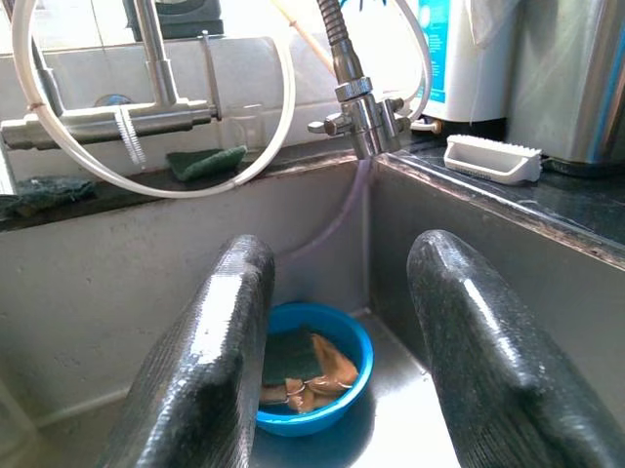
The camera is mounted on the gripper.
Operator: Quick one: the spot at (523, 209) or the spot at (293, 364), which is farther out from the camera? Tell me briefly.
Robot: I'd go with the spot at (293, 364).
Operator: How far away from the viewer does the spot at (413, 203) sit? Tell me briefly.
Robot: Looks like 375 mm.
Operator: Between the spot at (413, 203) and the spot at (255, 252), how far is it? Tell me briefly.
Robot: Approximately 310 mm.
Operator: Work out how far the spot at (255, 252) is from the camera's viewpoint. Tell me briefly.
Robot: Roughly 84 mm from the viewpoint.
